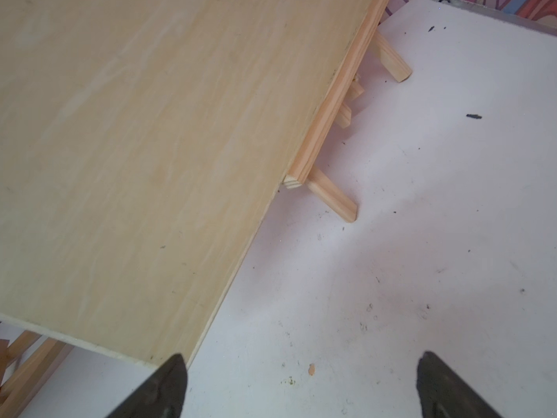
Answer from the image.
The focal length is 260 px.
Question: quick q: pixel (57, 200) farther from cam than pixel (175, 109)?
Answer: nope

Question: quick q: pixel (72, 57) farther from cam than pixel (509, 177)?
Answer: nope

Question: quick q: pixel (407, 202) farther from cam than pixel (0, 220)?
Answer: yep

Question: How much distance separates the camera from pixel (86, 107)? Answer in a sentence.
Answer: It's roughly 0.161 metres from the lens.

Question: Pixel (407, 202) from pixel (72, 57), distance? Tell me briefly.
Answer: Somewhere around 0.253 metres.

